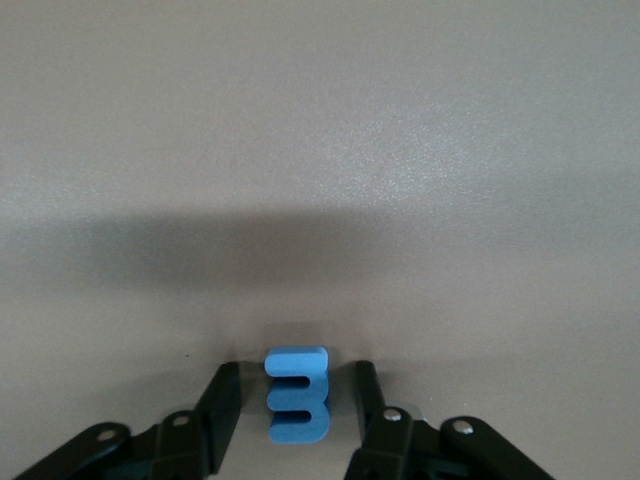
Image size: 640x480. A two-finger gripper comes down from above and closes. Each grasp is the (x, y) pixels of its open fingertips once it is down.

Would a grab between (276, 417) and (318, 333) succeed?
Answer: No

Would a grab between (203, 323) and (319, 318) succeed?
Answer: No

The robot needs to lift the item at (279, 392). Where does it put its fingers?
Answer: [[242, 394], [356, 390]]

